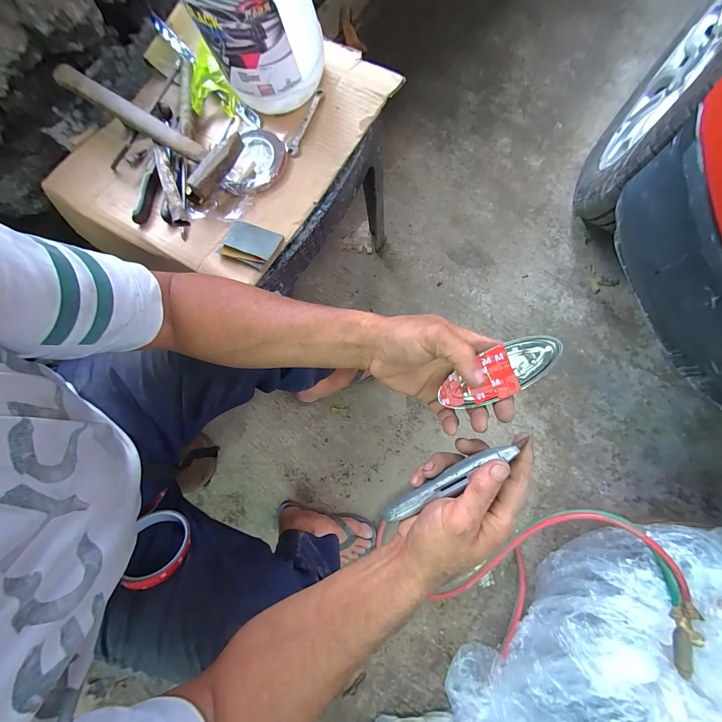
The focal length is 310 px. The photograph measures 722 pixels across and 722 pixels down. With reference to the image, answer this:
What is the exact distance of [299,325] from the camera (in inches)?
11.87

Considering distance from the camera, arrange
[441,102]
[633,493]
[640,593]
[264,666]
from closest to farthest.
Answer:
[264,666] → [640,593] → [633,493] → [441,102]

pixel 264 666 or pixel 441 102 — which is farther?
pixel 441 102

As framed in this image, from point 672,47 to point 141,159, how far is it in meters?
1.276

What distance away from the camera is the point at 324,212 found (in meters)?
0.454

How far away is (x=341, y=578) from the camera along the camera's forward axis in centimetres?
28.9

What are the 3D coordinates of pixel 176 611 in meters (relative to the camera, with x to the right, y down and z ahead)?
(-0.213, 0.289, 0.358)

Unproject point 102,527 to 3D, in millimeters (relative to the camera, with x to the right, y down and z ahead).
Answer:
(-237, 153, 284)

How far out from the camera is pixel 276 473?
31.88 inches

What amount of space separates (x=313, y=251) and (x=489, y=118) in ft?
3.079

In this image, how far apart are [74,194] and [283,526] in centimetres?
70.2

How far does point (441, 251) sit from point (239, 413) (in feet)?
2.439

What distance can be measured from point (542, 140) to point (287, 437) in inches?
47.04

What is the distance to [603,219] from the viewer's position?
0.757 metres

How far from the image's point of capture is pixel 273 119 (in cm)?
49.2

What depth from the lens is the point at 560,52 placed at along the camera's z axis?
3.356ft

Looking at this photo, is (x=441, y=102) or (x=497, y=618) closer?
(x=497, y=618)

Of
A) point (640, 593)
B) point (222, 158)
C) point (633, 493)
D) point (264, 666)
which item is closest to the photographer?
point (264, 666)

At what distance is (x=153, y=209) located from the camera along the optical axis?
45.1 cm

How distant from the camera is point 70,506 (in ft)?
0.871

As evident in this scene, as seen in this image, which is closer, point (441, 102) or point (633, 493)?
point (633, 493)

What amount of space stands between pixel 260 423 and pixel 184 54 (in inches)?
29.20

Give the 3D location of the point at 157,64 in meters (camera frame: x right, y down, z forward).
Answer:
(-0.334, -0.487, 0.509)
